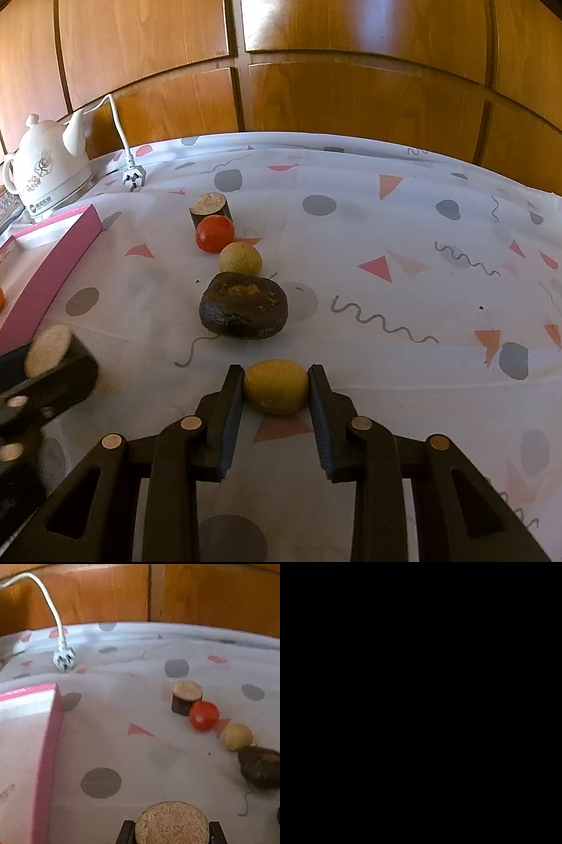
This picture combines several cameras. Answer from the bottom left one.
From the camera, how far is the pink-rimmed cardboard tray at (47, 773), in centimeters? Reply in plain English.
In camera coordinates, the pink-rimmed cardboard tray at (47, 773) has a depth of 16.4cm.
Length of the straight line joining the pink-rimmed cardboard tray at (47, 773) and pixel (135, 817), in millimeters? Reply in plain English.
In the real scene, the pink-rimmed cardboard tray at (47, 773) and pixel (135, 817) are separated by 73mm, point to point.
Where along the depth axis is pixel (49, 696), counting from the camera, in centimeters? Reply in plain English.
From where the picture was taken, pixel (49, 696) is about 23.9cm away.
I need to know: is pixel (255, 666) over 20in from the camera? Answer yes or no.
no
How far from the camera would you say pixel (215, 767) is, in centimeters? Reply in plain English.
In camera coordinates, pixel (215, 767) has a depth of 18.4cm.
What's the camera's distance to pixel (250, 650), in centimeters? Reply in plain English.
Looking through the camera, pixel (250, 650) is about 39.0cm away.
